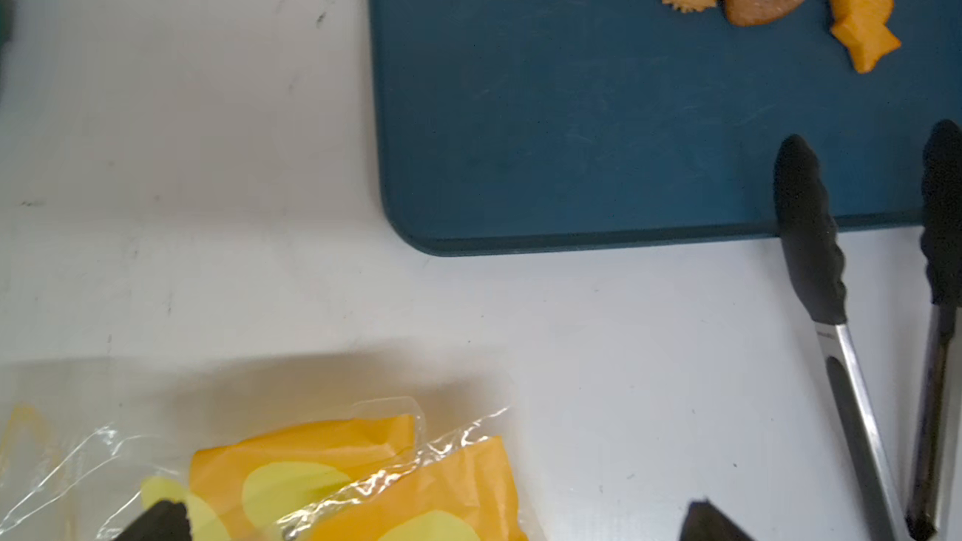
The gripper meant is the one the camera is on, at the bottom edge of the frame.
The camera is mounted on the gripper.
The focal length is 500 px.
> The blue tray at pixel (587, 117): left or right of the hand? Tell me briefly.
Should be right.
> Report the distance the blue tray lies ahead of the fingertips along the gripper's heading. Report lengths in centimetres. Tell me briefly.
About 22.1 cm along the axis.
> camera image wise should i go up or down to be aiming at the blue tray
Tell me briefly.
Direction: up.
